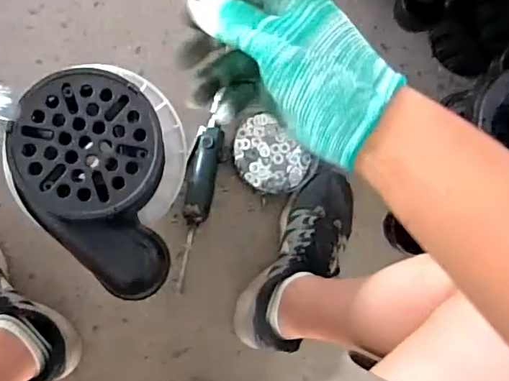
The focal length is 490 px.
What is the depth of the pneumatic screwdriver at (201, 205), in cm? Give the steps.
Edges: (218, 92), (178, 293)
Real size across the line of sight ≈ 31.2 cm
Size in pixels = sqrt((218 - 178)^2 + (293 - 92)^2) = 205 px
Depth = focal length * real size / size in pixels = 490 * 31.2 / 205 = 74.6 cm
